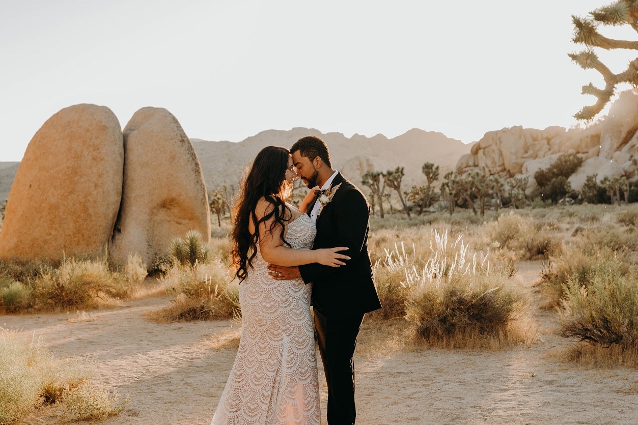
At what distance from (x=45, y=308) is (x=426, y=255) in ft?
25.3

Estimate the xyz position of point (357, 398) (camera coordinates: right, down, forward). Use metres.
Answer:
(0.37, 1.83, 5.63)

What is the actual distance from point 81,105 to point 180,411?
1092 centimetres

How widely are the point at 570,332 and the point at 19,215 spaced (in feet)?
38.5

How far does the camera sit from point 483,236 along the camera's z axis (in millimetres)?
16574

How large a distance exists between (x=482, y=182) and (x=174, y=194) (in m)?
32.8

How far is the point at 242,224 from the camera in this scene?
3.91 m

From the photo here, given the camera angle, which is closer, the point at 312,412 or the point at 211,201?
the point at 312,412

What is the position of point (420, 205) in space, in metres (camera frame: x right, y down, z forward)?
(8.03, -0.57, 45.38)

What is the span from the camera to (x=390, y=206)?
57.3 metres

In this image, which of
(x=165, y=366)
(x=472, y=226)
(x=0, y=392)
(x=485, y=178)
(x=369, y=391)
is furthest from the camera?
(x=485, y=178)

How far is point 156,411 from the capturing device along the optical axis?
536cm

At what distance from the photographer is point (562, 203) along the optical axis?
4759 centimetres

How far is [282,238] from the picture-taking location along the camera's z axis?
3.80m

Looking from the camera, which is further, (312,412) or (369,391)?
(369,391)

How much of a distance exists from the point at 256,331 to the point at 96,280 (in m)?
8.29

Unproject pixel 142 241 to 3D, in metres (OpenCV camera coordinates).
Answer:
(-4.36, 0.72, 13.93)

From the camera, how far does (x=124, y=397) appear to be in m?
5.72

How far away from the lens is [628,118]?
50.8 metres

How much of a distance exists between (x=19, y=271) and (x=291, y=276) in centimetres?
1021

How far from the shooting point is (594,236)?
15.6 meters

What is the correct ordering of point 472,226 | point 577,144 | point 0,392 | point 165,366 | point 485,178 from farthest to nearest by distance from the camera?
point 577,144 > point 485,178 > point 472,226 > point 165,366 > point 0,392

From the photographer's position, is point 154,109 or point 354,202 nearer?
point 354,202
